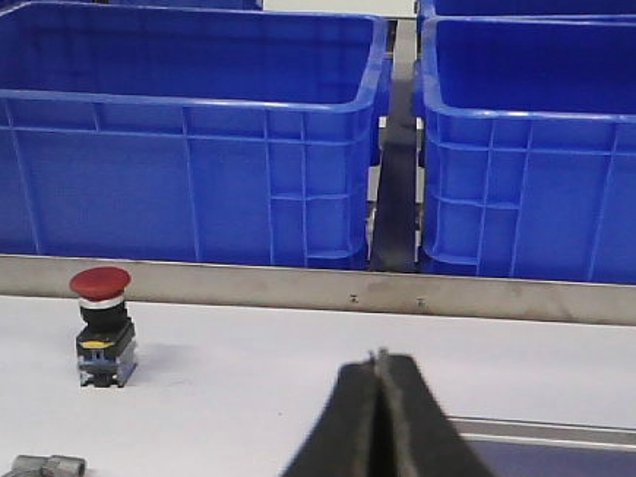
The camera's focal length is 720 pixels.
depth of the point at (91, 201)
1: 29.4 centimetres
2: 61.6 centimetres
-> 2
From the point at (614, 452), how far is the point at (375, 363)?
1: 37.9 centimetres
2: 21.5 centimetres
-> 1
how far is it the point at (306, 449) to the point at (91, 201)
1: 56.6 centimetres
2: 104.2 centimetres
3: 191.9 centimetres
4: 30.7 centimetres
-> 1
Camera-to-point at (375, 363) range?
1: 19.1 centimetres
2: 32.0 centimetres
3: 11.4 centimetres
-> 3
